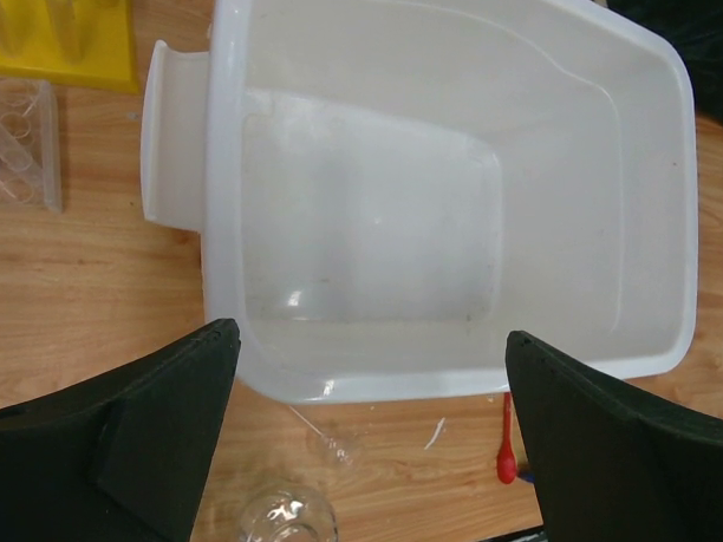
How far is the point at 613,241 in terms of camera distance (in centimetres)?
36.1

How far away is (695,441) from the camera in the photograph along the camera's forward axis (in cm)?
6.1

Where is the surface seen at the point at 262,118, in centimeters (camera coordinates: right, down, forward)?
(-7.8, -12.1, 36.9)

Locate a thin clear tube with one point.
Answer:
[330, 437]

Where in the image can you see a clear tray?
(15, 142)

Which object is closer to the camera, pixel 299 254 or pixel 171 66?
pixel 171 66

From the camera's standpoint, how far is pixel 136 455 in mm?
88

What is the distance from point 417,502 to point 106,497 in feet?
1.280

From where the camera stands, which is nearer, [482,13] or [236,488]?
[482,13]

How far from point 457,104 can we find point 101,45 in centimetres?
27.0

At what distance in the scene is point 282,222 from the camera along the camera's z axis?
0.372 m

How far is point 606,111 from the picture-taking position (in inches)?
14.35

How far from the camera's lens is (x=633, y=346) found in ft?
1.023

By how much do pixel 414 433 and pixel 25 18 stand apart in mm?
418

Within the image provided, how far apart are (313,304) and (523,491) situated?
306 mm

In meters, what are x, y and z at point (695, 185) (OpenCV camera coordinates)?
(0.239, -0.061, 0.322)

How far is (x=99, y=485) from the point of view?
7.7 centimetres

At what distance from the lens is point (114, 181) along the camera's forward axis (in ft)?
1.053

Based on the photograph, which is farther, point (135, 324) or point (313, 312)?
point (313, 312)
